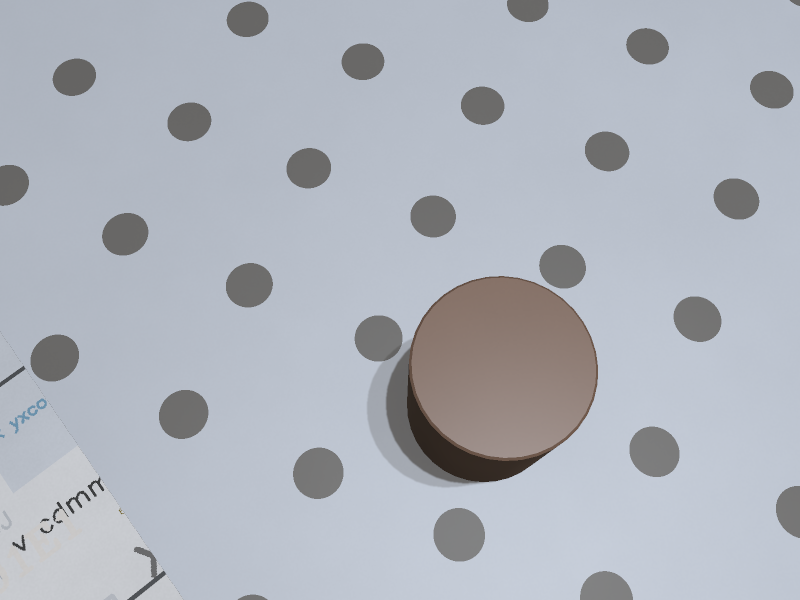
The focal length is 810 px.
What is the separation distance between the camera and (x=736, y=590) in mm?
241

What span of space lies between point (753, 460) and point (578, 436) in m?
0.055

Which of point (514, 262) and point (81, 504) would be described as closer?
point (81, 504)

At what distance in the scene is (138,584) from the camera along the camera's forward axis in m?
0.241

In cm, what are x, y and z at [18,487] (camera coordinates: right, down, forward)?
(-11.8, 5.8, 25.0)

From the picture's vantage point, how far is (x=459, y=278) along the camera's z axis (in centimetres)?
27.1

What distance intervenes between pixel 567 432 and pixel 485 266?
0.087m

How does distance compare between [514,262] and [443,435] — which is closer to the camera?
[443,435]

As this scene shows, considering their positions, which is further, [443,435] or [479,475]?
[479,475]

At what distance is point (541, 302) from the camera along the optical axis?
20.9 cm

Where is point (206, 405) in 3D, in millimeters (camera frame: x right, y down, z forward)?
(-62, 34, 258)

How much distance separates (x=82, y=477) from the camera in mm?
251

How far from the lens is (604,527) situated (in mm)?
246

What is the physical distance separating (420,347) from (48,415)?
130mm

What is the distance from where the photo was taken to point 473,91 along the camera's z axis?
293mm

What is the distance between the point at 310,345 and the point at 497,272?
2.64 inches

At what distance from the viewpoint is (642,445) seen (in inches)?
10.00
